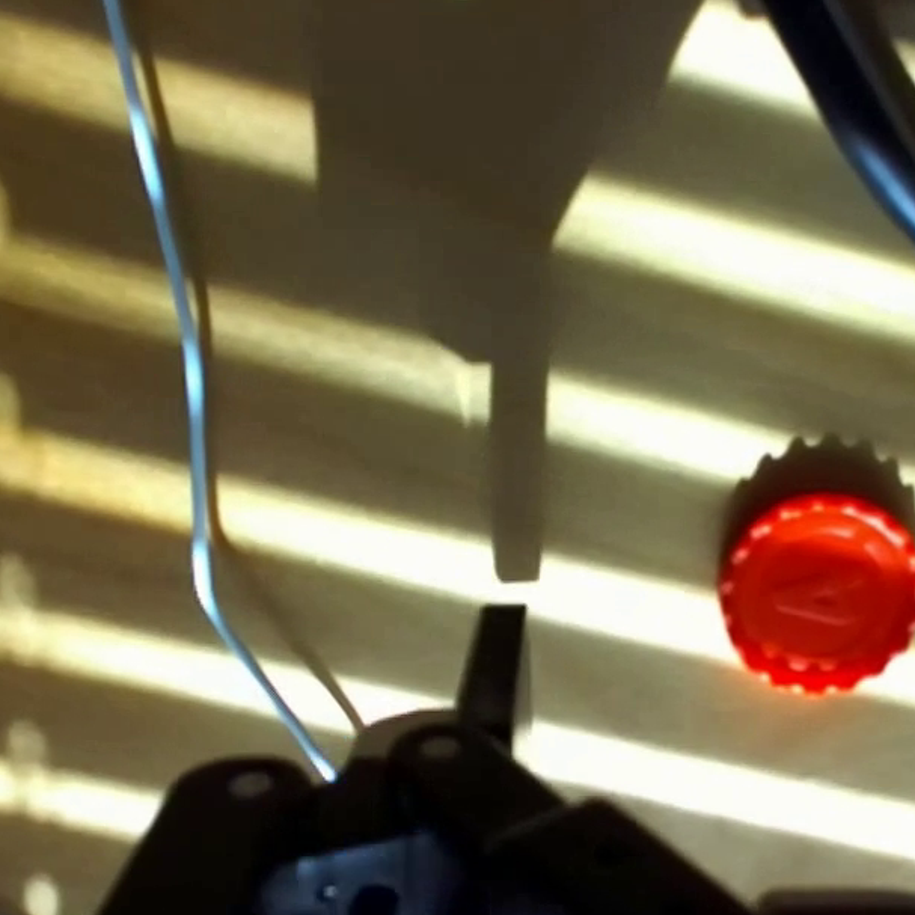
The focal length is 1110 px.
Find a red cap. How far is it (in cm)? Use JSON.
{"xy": [825, 587], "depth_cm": 16.5}
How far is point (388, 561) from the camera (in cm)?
16.9
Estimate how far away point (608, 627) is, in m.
0.173
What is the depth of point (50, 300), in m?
0.156
